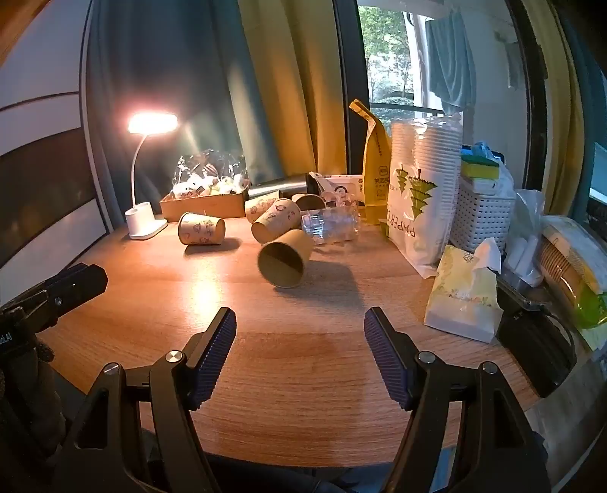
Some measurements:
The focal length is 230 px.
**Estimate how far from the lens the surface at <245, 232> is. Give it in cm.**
Around 50.4 cm.

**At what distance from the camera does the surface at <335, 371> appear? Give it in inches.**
Around 8.1 in.

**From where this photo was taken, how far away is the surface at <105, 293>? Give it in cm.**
Around 32.7 cm.

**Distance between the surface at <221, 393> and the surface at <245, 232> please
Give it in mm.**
Around 364 mm.

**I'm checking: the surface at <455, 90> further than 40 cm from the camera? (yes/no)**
Yes.

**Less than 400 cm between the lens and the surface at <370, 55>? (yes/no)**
Yes.

